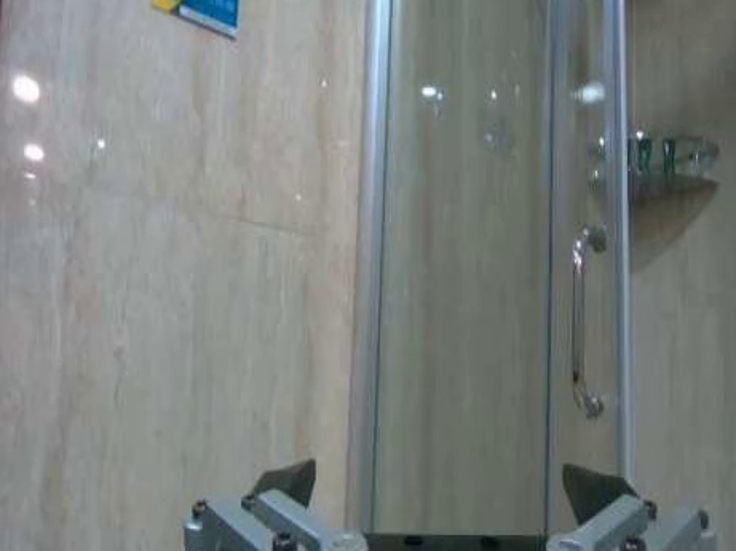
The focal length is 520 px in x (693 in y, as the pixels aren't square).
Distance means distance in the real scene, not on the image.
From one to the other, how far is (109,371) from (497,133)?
549 millimetres

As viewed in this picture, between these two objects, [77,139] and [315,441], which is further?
[315,441]

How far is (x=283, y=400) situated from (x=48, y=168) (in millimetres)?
375

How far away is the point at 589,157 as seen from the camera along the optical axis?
569mm

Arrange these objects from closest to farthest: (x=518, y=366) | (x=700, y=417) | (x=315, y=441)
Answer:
(x=518, y=366), (x=315, y=441), (x=700, y=417)

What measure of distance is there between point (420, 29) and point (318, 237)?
327mm

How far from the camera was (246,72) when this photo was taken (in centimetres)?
81.0

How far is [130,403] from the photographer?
69.7 cm

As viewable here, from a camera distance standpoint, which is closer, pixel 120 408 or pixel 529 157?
pixel 529 157

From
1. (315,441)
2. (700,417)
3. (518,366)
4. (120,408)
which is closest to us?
(518,366)

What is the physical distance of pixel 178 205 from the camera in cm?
74.6

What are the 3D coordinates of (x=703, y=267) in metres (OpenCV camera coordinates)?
(0.798, -0.015, 1.169)

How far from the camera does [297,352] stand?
817 millimetres

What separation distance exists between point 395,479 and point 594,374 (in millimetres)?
375

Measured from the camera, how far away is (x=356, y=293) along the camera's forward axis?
86.9 cm

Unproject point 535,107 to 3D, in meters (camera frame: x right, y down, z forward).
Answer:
(0.204, -0.152, 0.620)

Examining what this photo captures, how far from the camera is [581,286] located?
0.531m

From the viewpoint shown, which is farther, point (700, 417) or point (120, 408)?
point (700, 417)

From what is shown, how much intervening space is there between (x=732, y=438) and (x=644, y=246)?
1.339 ft

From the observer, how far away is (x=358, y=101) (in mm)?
905

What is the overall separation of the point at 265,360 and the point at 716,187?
107.4 centimetres

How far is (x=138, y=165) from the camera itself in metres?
0.725

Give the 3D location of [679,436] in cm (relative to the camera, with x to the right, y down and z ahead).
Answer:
(74.2, 28.7, 116.4)
